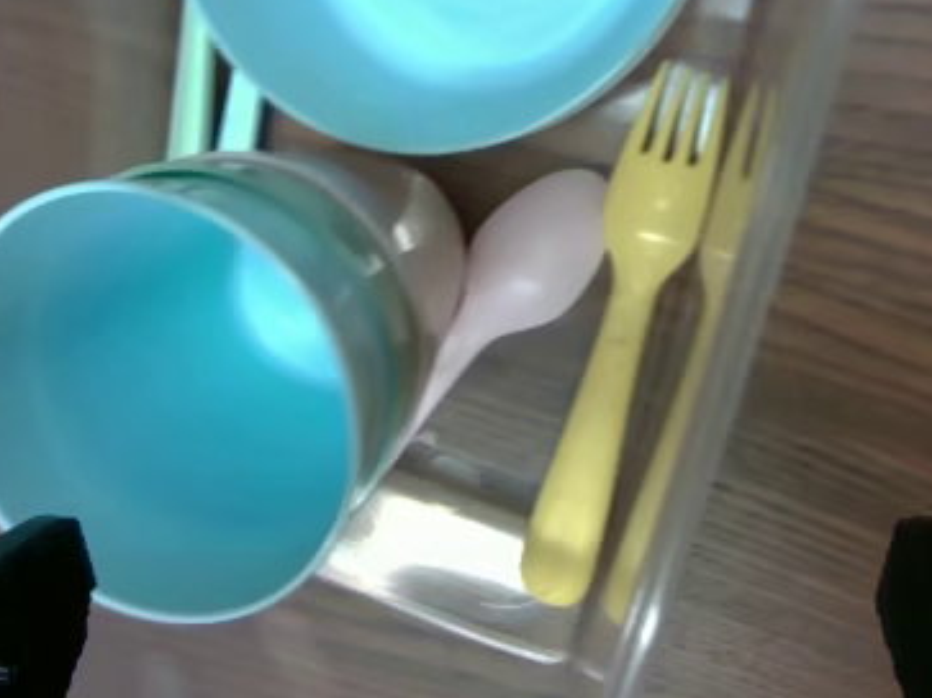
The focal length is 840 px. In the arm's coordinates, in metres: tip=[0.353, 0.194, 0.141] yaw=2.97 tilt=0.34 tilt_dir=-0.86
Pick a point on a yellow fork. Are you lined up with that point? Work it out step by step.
Yellow fork: pixel (661, 188)
Spot straight below the gripper: (614, 284)
Offset right in the picture ≈ 0.011 m
Offset up in the picture ≈ 0.027 m
Picture right, in the arm's axes = (cos(yaw), sin(yaw)) = (cos(2.97), sin(2.97)) = (-0.985, 0.171)
Picture up, in the arm's axes = (-sin(yaw), cos(yaw)) = (-0.171, -0.985)
Move = offset right × picture right + offset up × picture up = 0.011 × (-0.985, 0.171) + 0.027 × (-0.171, -0.985) = (-0.015, -0.025) m
Goal = tip + move = (0.353, 0.194) + (-0.015, -0.025) = (0.338, 0.169) m
Distance to move = √((-0.015)² + (-0.025)²) = 0.029 m
Lined up (within 0.02 m)? 0.029 ≥ 0.02, so no
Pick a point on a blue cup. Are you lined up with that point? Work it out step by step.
Blue cup: pixel (175, 365)
Spot straight below the gripper: (614, 284)
Offset right in the picture ≈ -0.086 m
Offset up in the picture ≈ -0.007 m
Picture right, in the arm's axes = (cos(yaw), sin(yaw)) = (cos(2.97), sin(2.97)) = (-0.985, 0.171)
Picture up, in the arm's axes = (-sin(yaw), cos(yaw)) = (-0.171, -0.985)
Move = offset right × picture right + offset up × picture up = -0.086 × (-0.985, 0.171) + (-0.007) × (-0.171, -0.985) = (0.086, -0.008) m
Goal = tip + move = (0.353, 0.194) + (0.086, -0.008) = (0.439, 0.186) m
Distance to move = √(0.086² + (-0.008)²) = 0.086 m
Lined up (within 0.02 m)? 0.086 ≥ 0.02, so no
